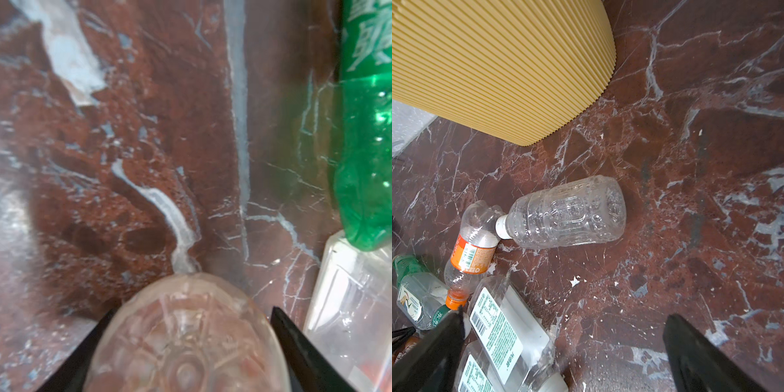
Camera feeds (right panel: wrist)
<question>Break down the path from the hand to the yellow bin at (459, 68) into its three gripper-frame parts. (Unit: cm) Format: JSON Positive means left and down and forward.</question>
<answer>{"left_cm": 8.4, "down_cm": -9.6, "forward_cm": 15.3}</answer>
